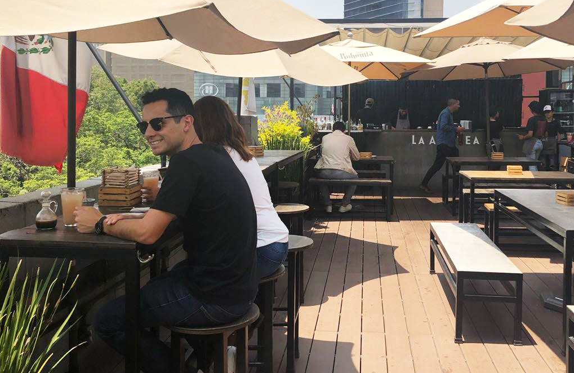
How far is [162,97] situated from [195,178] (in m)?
0.63

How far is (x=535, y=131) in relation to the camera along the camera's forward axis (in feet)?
38.5

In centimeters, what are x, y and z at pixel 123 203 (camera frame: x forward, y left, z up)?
(323, 81, -8)

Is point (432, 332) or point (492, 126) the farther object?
point (492, 126)

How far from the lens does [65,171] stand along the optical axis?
1924cm

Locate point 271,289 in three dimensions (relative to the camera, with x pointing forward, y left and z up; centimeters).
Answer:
(317, 7, -50)

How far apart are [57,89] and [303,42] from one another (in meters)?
1.75

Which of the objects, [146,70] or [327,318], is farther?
[146,70]

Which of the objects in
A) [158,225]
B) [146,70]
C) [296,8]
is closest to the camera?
[158,225]

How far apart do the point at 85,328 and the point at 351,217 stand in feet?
21.1

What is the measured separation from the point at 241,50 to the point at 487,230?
416cm

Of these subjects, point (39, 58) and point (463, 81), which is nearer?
point (39, 58)

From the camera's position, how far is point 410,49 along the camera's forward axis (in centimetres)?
1568

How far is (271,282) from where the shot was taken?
10.4 ft

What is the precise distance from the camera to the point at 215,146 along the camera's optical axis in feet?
8.87

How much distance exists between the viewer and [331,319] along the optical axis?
455 cm

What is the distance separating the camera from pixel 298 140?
9.58 metres

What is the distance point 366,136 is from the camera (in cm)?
1264

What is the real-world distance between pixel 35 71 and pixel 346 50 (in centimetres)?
580

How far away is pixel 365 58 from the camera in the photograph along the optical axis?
902 cm

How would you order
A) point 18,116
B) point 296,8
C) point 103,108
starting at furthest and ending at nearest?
point 103,108
point 18,116
point 296,8

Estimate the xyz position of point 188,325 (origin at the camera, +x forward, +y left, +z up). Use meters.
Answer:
(2.53, 0.38, -0.54)

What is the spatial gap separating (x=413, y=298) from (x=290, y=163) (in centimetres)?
403
